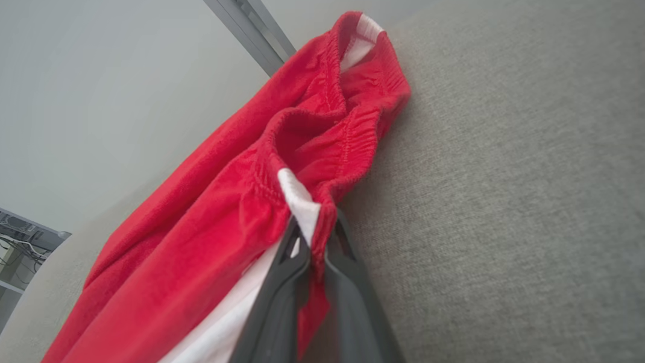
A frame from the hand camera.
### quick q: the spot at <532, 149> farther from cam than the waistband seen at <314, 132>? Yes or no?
no

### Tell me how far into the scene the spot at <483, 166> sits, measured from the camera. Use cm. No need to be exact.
approx. 13 centimeters

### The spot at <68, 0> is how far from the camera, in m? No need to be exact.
approx. 0.45 meters

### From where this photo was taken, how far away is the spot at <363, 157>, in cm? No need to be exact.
approx. 15 centimeters

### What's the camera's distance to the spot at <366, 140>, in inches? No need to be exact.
approx. 6 inches

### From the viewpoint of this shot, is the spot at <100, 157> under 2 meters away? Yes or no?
yes

